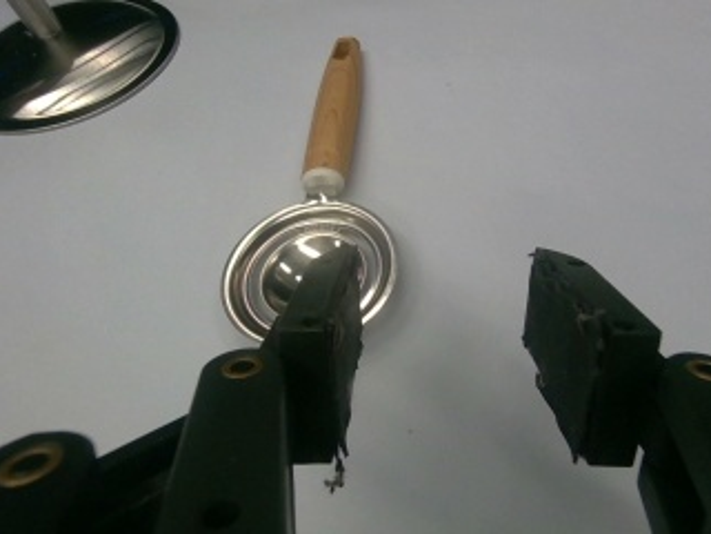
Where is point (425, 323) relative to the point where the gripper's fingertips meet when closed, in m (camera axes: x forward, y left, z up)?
(0.082, -0.010, -0.016)

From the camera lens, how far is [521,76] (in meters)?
0.267

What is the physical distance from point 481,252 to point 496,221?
0.062 feet

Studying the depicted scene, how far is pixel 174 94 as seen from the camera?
303 millimetres

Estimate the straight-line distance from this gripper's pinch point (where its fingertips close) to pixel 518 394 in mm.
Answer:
83

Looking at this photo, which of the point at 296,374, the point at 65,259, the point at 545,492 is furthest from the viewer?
the point at 65,259

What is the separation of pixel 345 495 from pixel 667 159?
0.209 meters

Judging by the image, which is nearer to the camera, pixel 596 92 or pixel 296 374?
pixel 296 374

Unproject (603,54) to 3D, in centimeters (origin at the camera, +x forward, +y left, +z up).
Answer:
(26.8, -14.4, 12.4)

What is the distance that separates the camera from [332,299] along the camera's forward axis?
0.085 m

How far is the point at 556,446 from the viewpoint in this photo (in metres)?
0.160

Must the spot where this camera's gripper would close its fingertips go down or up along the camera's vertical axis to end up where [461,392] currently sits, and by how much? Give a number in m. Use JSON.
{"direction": "down", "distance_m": 0.040}

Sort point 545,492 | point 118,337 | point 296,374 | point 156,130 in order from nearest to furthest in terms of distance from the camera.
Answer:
point 296,374 < point 545,492 < point 118,337 < point 156,130

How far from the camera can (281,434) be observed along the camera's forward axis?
5.9cm

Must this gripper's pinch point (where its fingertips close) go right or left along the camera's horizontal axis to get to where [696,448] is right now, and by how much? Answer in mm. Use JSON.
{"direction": "right", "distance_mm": 22}

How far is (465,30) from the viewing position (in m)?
0.299

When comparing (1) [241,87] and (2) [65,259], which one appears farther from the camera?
(1) [241,87]

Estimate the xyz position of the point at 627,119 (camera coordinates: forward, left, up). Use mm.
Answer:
(238, -141, 77)

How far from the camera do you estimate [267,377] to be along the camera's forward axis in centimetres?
7.0

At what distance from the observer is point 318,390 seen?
7.7 centimetres

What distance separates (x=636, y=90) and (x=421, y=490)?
0.762 feet

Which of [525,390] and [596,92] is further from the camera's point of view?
[596,92]

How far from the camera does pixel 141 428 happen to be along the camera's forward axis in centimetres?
18.8

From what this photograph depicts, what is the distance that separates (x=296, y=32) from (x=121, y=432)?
0.260 metres

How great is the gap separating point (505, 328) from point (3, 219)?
25.6 cm

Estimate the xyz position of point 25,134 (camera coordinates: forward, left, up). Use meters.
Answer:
(0.300, 0.193, 0.078)

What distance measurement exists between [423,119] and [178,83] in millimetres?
157
